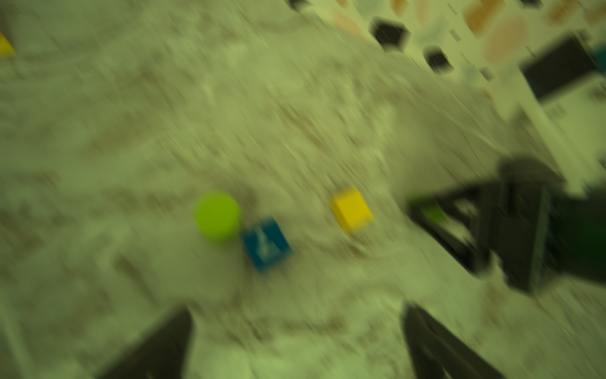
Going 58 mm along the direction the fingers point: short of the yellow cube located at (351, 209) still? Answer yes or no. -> yes
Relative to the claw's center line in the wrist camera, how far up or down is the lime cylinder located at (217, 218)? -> up by 12 mm
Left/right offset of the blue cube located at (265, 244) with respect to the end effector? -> left by 25 mm
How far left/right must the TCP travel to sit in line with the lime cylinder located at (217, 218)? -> left by 54 mm
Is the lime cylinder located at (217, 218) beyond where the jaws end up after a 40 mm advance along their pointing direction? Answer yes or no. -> yes
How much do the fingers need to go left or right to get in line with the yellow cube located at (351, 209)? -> right by 50 mm
